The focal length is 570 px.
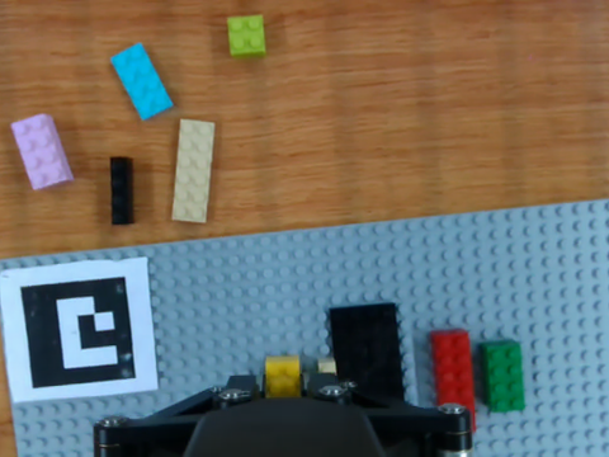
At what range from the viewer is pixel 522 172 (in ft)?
0.927

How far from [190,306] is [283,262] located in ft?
0.166

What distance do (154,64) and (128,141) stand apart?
39 millimetres

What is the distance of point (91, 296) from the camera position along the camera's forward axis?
0.908ft

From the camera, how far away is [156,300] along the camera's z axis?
278 mm

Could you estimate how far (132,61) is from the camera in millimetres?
269

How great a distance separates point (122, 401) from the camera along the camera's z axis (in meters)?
0.281

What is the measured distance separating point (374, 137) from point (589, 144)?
10.4 cm

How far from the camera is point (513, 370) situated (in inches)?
10.76

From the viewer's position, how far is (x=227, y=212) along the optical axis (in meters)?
0.279

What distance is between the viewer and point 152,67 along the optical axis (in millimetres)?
270

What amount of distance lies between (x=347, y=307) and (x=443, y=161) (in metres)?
0.085

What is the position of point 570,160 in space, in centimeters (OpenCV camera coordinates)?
(12.9, -3.3, 28.3)

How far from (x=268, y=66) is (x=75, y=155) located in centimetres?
10.2

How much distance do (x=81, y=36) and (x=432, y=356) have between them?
0.229m

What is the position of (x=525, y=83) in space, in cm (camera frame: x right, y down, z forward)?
(10.6, -7.0, 28.0)

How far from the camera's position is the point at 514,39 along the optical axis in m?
0.279

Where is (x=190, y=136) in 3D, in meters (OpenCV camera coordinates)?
(-0.054, -0.044, 0.272)
